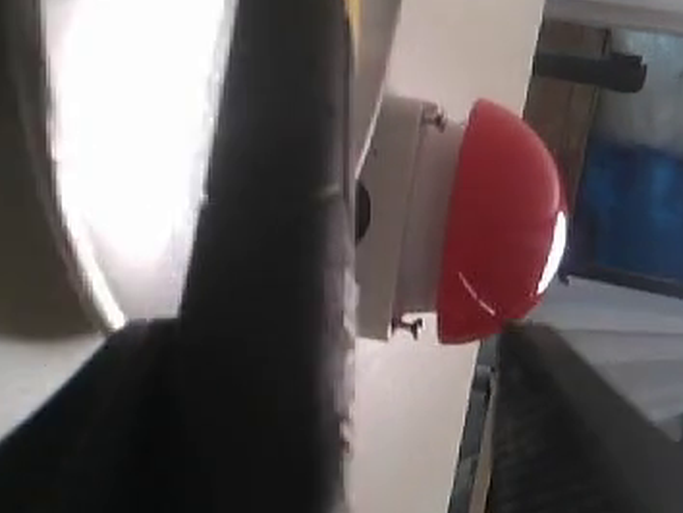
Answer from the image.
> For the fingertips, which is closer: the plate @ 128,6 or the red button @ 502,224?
plate
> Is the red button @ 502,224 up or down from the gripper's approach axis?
down
